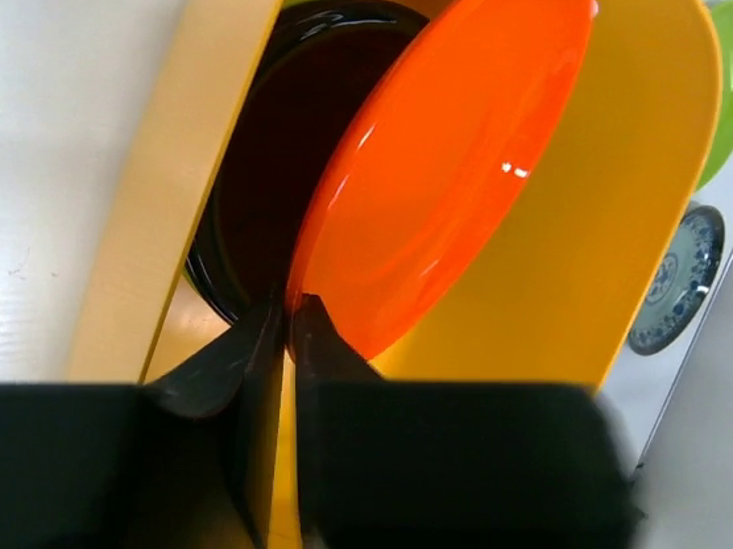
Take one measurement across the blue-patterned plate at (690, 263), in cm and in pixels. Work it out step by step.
True size ≈ 15.2 cm
Opposite edges: (647, 355), (717, 210)
Apparent size = √((717 − 647)² + (355 − 210)²) = 161 px
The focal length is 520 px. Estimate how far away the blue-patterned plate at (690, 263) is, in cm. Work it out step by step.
Depth = focal length × true size / apparent size = 520 × 15.2 / 161 = 49.1 cm
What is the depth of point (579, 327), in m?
0.239
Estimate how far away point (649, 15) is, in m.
0.189
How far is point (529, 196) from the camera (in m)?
0.269
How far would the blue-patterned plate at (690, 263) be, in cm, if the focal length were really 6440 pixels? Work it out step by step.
Depth = focal length × true size / apparent size = 6440 × 15.2 / 161 = 608.0 cm
